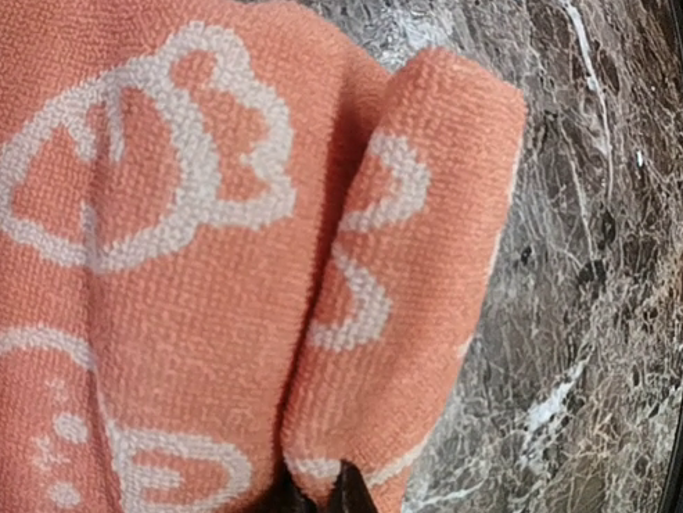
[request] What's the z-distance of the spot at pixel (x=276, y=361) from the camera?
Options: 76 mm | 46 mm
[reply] 76 mm
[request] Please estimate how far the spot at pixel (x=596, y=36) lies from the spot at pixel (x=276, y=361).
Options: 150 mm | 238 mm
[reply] 150 mm
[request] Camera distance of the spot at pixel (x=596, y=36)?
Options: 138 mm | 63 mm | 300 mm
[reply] 138 mm
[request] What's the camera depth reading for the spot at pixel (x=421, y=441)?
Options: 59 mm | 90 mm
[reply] 90 mm
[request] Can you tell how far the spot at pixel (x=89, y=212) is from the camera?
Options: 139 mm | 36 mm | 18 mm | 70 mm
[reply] 70 mm
